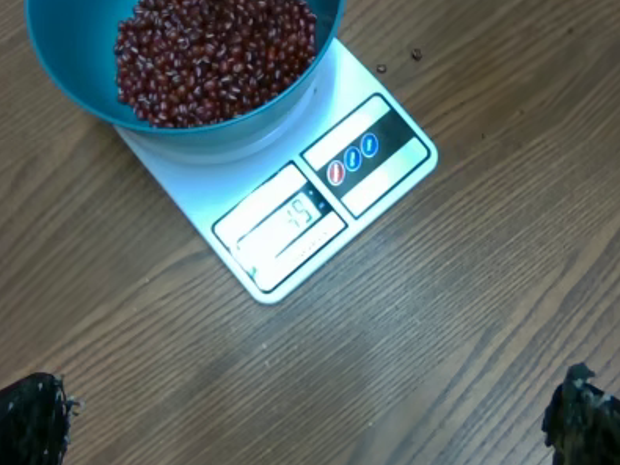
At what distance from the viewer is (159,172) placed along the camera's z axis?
1.077 ft

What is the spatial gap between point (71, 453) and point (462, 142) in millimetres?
324

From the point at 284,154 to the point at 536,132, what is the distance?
0.577 ft

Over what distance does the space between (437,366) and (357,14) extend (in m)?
0.26

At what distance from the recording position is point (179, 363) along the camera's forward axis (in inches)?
12.83

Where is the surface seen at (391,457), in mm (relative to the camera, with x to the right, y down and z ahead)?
(50, 137, 311)

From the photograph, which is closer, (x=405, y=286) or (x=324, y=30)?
(x=324, y=30)

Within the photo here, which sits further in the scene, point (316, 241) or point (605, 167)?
point (605, 167)

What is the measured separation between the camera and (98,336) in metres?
0.33

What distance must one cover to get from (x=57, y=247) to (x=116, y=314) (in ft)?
0.21

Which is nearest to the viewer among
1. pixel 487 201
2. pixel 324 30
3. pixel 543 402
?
pixel 324 30

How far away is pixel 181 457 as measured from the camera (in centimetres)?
31.4

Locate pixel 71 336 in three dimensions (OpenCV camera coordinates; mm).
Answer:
(-155, 68, 332)

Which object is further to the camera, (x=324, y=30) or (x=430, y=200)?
(x=430, y=200)

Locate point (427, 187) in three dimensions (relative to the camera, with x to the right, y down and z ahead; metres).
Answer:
(0.080, -0.030, 0.345)

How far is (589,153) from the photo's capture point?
1.139ft

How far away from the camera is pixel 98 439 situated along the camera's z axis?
31.8 centimetres

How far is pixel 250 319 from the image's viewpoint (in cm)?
33.1

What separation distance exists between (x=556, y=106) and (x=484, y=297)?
5.79 inches

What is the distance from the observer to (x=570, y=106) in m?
0.35

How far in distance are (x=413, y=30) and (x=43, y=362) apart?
342mm

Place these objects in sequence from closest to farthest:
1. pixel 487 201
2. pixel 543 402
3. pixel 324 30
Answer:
pixel 324 30 < pixel 543 402 < pixel 487 201

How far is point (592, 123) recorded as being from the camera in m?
0.35
